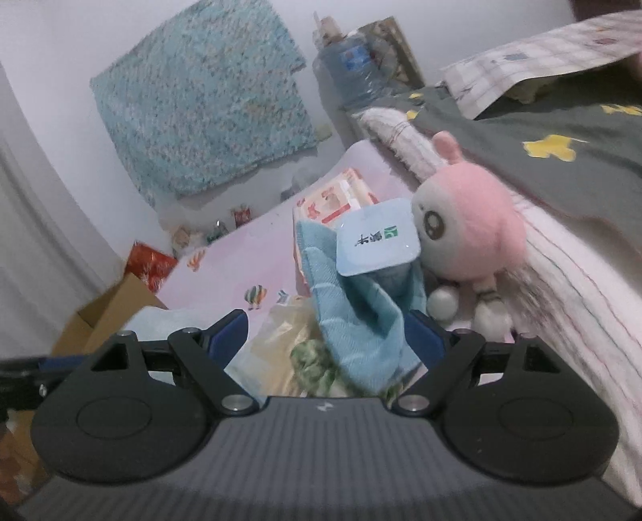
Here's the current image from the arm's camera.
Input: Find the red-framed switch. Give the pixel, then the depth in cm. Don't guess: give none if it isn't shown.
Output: none
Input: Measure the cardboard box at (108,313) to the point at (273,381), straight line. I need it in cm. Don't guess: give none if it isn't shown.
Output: 28.2
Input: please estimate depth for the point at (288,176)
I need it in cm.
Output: 180.1
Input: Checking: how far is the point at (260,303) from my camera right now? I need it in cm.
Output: 38.8
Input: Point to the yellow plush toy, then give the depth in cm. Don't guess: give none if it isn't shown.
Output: none
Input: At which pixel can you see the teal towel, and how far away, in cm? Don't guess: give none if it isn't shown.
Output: (361,317), 20.6 centimetres
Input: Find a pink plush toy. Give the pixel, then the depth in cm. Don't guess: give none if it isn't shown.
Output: (470,225), 17.2 centimetres
